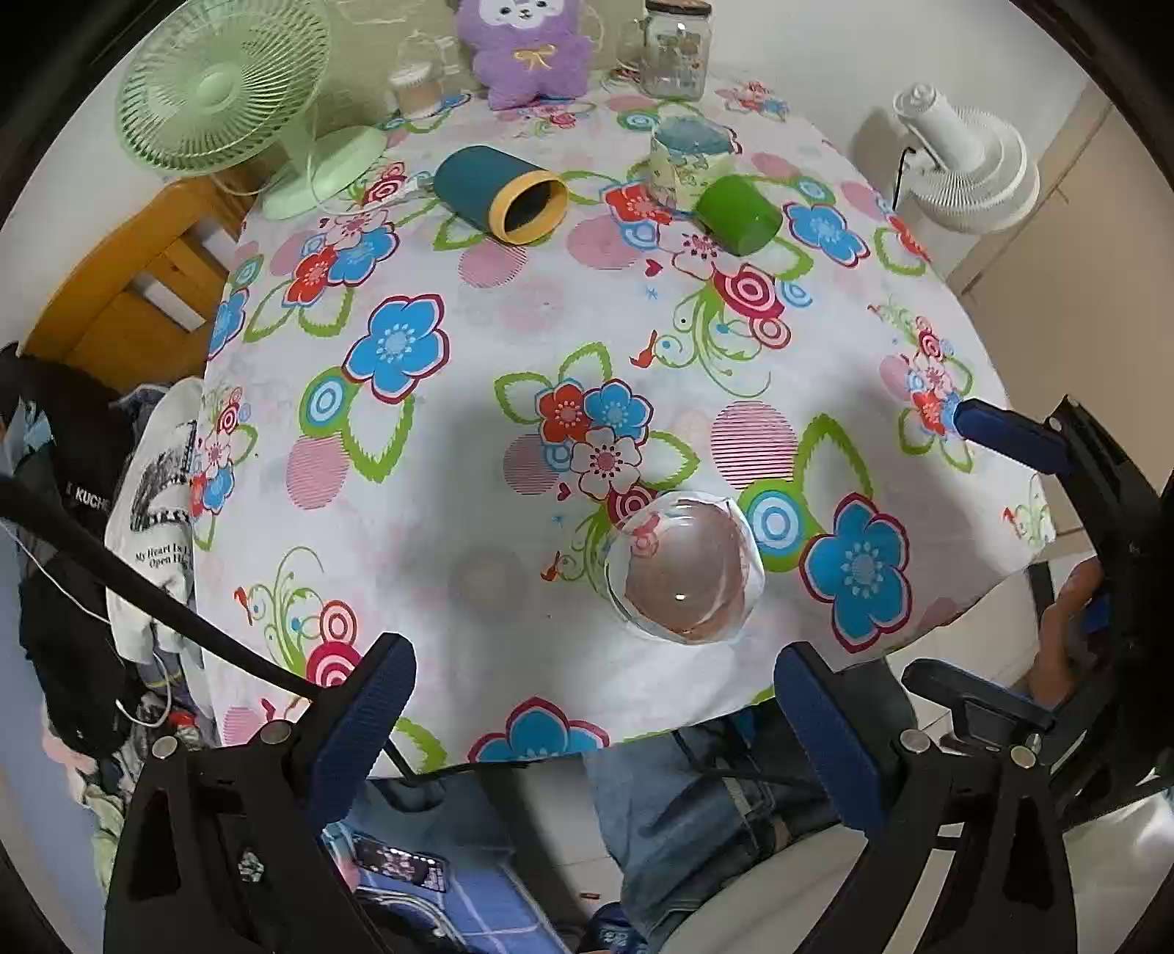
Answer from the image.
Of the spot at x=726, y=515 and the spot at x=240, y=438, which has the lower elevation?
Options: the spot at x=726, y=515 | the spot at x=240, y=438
the spot at x=240, y=438
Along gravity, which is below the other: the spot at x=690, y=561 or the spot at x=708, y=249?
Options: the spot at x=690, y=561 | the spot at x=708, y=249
the spot at x=708, y=249
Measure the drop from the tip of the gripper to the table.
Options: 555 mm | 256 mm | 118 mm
118 mm
